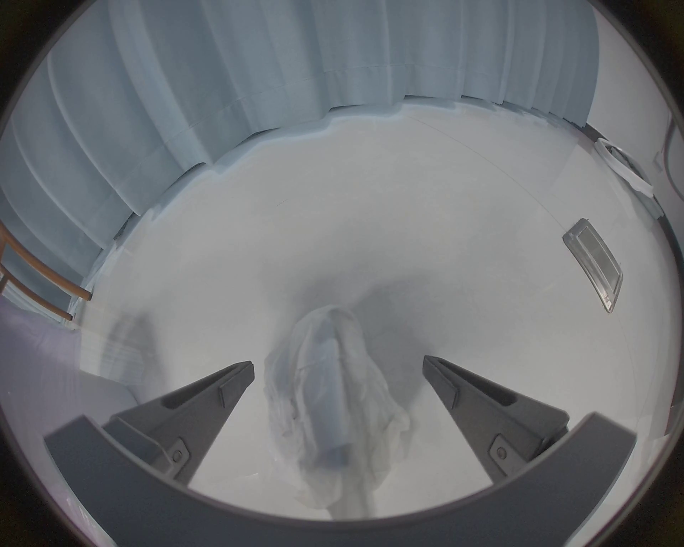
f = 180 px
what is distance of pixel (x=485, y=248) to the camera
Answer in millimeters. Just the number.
144
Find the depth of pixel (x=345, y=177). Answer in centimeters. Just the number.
22.4
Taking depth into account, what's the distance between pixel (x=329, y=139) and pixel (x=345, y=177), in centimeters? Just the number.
15.1
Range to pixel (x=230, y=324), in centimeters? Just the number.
15.0
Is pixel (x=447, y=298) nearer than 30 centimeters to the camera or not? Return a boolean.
true
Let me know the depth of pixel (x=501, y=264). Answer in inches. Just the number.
5.3
